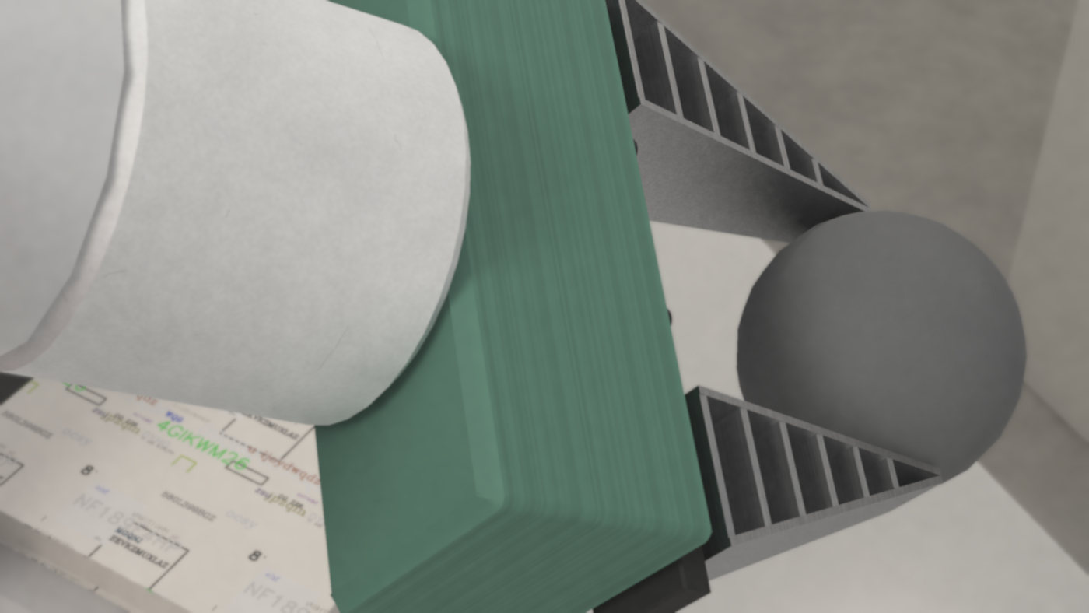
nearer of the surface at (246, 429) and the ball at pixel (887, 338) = the ball at pixel (887, 338)
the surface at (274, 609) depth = 0.64 meters
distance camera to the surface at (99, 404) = 0.70 meters
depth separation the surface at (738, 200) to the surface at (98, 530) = 0.27 meters
